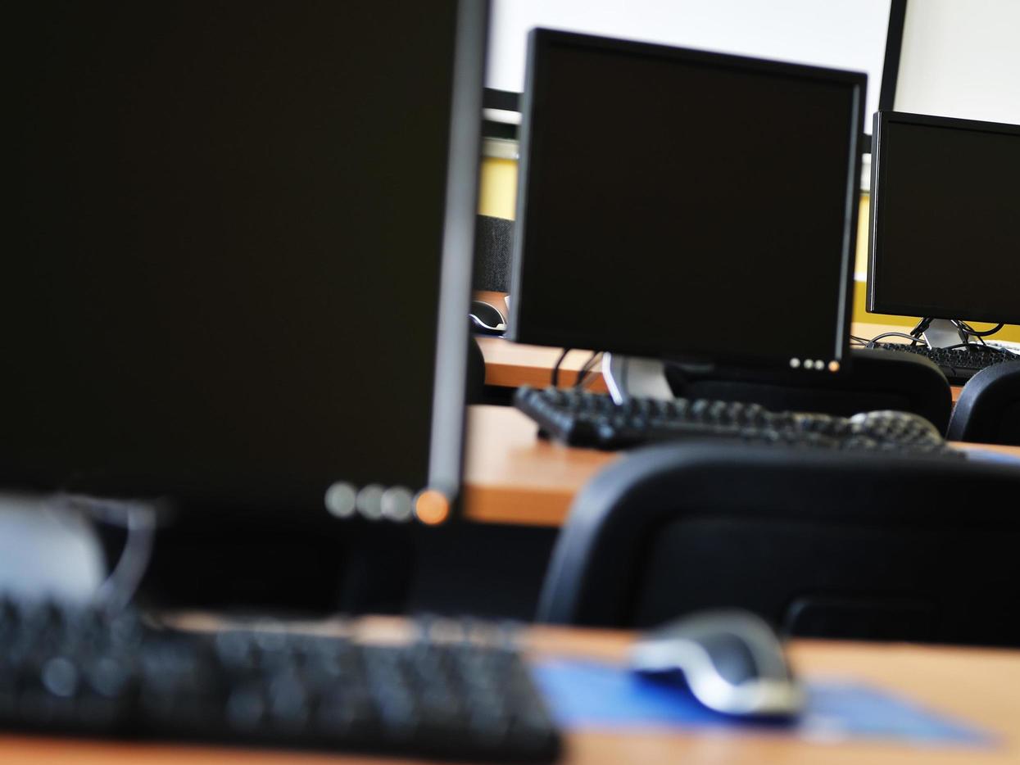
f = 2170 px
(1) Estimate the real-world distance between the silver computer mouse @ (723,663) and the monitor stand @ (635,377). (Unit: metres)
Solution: It's about 1.183 m.
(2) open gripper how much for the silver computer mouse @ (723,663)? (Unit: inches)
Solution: Around 2.4 in, I'd say.
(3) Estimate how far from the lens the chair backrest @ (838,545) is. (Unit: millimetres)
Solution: That's 1631 mm.
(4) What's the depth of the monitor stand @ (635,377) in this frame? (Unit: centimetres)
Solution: It's about 247.8 cm away.
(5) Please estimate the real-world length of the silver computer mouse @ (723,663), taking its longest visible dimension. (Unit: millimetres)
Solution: It measures roughly 104 mm.
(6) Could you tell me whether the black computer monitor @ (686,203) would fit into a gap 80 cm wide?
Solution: yep
